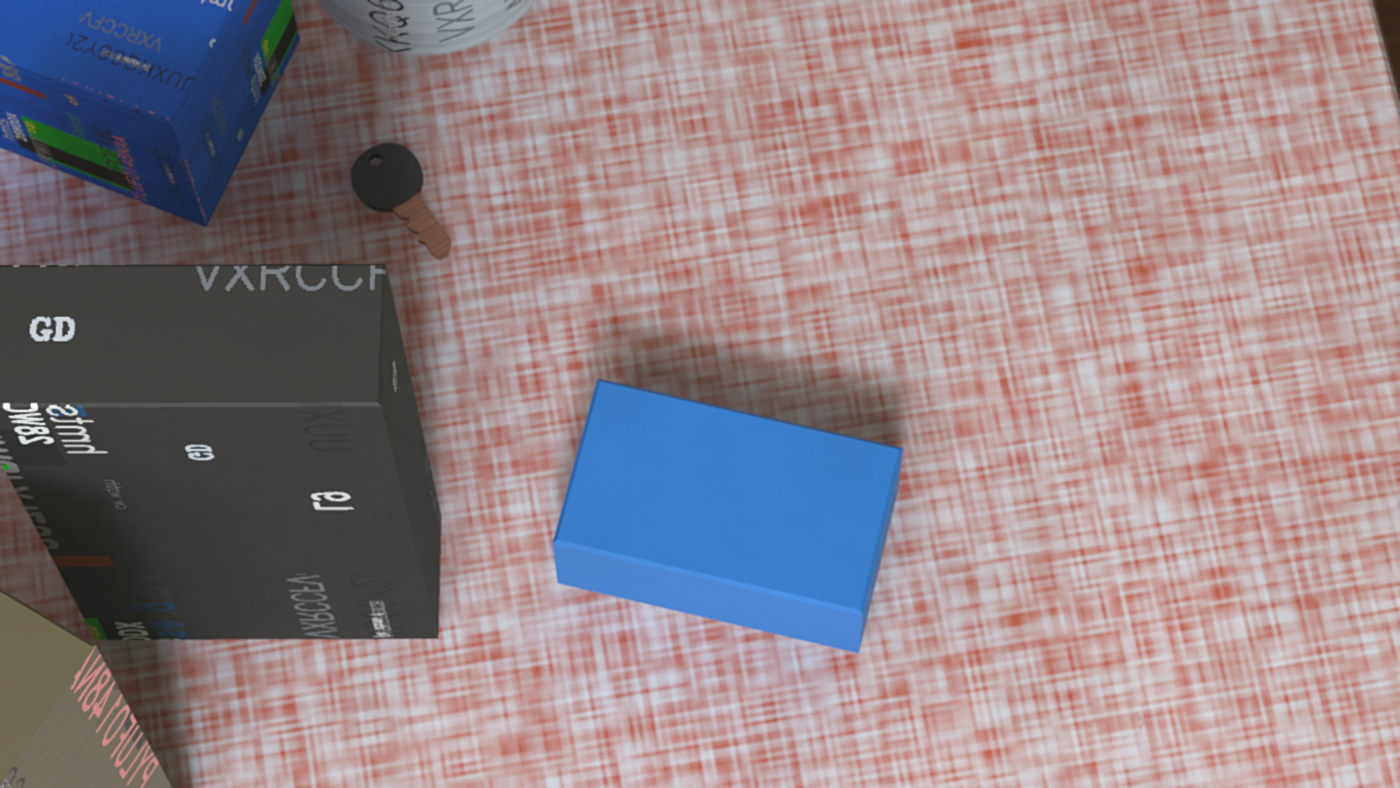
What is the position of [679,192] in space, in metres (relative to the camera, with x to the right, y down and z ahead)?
(-0.006, -0.059, 1.099)

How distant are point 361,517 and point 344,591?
62 mm

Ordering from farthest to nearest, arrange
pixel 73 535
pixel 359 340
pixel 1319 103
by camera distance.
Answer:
pixel 1319 103
pixel 73 535
pixel 359 340

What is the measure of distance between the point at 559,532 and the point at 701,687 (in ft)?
0.20

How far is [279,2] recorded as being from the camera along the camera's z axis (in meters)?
1.08

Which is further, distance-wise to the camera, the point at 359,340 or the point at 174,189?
the point at 174,189

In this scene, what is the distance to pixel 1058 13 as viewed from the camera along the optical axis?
1.12 metres

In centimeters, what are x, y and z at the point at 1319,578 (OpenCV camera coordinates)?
(17.3, 5.2, 105.6)

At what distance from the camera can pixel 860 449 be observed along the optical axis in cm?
103.1

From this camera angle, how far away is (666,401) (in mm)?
1037

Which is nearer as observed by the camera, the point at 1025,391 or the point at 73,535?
the point at 73,535

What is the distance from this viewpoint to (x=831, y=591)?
101.7 cm

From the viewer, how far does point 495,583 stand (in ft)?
3.47

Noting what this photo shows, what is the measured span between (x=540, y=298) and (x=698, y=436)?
0.267ft

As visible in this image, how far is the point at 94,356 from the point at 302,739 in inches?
7.55

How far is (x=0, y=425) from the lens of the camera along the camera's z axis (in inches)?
35.10

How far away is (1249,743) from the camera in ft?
3.41
